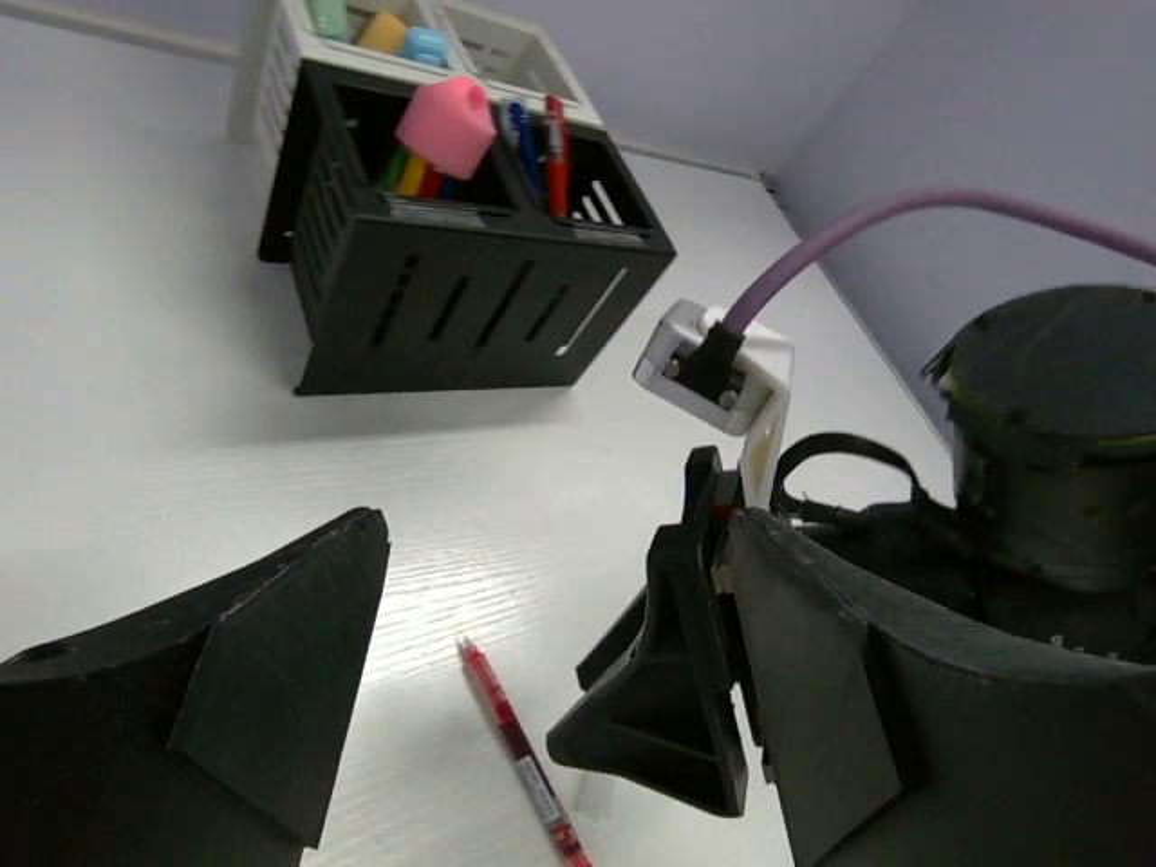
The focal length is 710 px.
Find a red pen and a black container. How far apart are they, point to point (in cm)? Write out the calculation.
Red pen: at (548, 808), depth ≈ 31.7 cm
Black container: at (475, 289), depth ≈ 35.8 cm
Difference across the image ≈ 24.6 cm
Depth difference = 35.8 - 31.7 = 4.1 cm
Total distance = sqrt(difference across the image^2 + depth difference^2) = sqrt(24.6^2 + 4.1^2) = 24.9 cm
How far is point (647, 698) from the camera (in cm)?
23.3
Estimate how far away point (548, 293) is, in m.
0.385
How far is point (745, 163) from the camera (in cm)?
88.5
